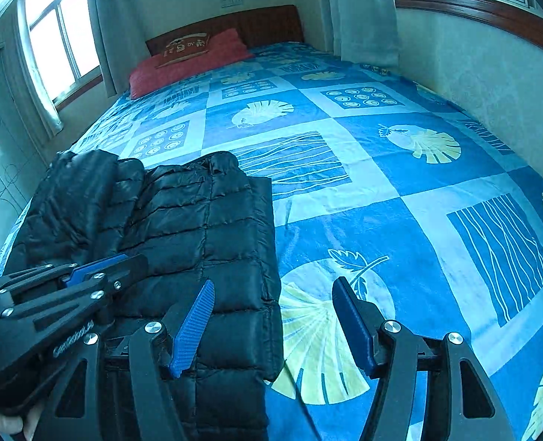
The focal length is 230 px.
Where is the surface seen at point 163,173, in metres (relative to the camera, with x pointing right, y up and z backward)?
(-0.135, 0.059, -0.260)

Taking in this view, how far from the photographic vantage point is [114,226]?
196mm

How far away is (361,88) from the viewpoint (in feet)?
1.62

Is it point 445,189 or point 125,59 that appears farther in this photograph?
point 125,59

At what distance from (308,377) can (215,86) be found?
87.1cm

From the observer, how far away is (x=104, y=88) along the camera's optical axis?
131.8cm

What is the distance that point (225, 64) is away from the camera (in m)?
1.09

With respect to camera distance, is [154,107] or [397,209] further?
[154,107]

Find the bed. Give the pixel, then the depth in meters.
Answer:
(404, 215), 0.218 meters

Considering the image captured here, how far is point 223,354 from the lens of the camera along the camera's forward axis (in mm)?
118

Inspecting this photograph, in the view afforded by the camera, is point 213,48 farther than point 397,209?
Yes

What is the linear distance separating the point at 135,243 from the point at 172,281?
6.9cm

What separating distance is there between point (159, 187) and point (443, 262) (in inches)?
12.30

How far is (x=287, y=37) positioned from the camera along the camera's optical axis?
131.3 centimetres

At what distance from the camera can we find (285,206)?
0.852ft

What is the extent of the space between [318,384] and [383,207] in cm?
18.8

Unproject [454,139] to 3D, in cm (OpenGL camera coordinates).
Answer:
(32.3, 14.5, -29.2)

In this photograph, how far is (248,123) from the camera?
43.6 centimetres
